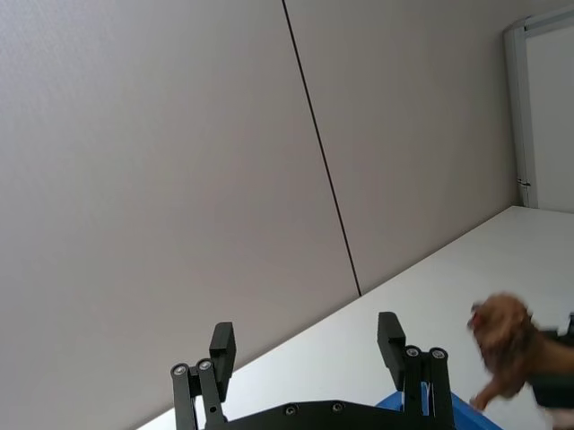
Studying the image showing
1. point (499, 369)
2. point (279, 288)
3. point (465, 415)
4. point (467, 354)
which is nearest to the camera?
point (499, 369)

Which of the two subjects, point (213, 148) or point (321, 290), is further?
point (321, 290)

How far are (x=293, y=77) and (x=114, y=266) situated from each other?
348 mm

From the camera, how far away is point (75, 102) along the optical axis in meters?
0.392

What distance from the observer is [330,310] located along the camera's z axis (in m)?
0.593

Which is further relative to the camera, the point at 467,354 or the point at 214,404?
the point at 467,354

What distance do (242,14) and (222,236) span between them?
0.297 meters

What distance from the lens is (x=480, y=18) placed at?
635 mm

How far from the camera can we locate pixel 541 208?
712 mm

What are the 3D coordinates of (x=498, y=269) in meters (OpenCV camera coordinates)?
(0.340, 0.096, 0.570)

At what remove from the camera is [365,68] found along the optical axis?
1.810 feet

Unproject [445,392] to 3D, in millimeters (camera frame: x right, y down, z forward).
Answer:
(63, 73, 140)

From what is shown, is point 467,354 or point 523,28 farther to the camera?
point 523,28

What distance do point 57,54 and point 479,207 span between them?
0.744 meters

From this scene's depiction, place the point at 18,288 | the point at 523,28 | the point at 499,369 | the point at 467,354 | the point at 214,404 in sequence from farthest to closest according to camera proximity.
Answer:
1. the point at 523,28
2. the point at 467,354
3. the point at 18,288
4. the point at 499,369
5. the point at 214,404

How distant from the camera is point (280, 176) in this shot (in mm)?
517

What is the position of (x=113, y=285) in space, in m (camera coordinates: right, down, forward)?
(-0.218, 0.094, 0.438)

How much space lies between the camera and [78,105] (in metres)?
0.394

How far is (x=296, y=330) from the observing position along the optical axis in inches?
22.37

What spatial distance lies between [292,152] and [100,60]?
0.265 meters

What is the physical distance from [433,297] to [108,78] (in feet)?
1.773

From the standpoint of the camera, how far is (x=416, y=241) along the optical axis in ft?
2.161

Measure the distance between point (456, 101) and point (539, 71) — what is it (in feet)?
0.485
